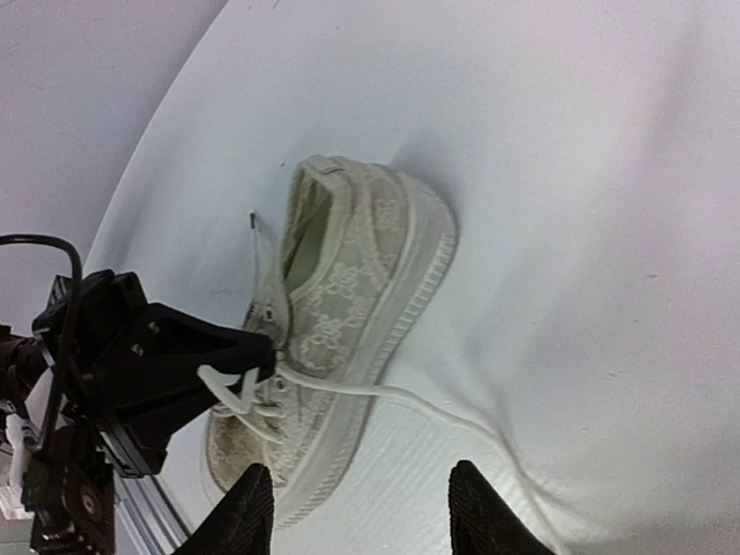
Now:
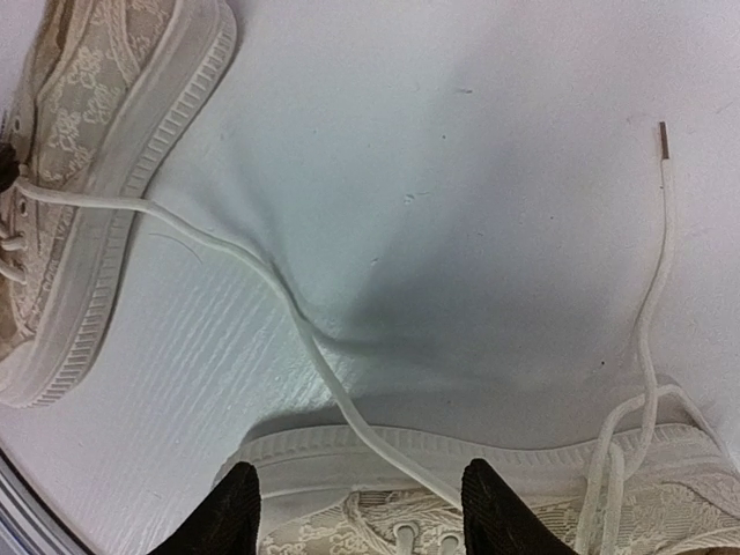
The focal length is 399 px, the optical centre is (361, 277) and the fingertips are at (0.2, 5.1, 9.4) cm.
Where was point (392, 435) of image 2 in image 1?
out of view
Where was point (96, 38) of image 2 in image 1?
[350, 256]
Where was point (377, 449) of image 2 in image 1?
out of view
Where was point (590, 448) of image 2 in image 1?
out of view
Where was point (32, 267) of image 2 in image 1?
[292, 433]
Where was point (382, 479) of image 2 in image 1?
out of view
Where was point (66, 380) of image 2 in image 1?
[302, 514]
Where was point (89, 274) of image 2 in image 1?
[339, 437]
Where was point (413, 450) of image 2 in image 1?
out of view
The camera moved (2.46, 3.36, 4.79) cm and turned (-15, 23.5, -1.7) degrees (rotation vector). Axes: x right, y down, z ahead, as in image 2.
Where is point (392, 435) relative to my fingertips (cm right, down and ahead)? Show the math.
Match in image 1: out of view, so can't triangulate
Estimated depth ≈ 15.4 cm
Right of the camera ≈ 1.3 cm
Down from the camera ≈ 6.4 cm
Offset = (right, down, depth) - fingertips = (1.3, 6.4, 15.4) - (0.2, 5.1, 9.4) = (1.1, 1.3, 6.0) cm
Would closing now pinch that exact spot? no
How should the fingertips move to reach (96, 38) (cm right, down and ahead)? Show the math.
Match in image 1: (350, 256)
Lens distortion: too large to triangulate
Estimated depth ≈ 10.8 cm
Right of the camera ≈ -9.9 cm
Down from the camera ≈ -9.0 cm
Offset = (right, down, depth) - fingertips = (-9.9, -9.0, 10.8) - (0.2, 5.1, 9.4) = (-10.1, -14.1, 1.4) cm
Would closing now pinch that exact spot? no
